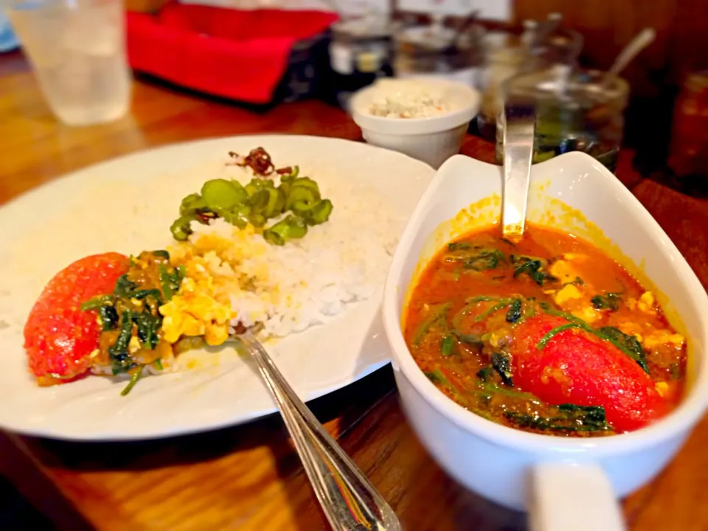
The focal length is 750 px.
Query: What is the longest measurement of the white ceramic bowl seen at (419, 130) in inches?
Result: 2.9
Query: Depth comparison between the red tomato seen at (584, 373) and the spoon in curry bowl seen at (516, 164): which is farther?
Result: spoon in curry bowl
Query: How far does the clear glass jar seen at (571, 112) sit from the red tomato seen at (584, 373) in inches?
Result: 10.0
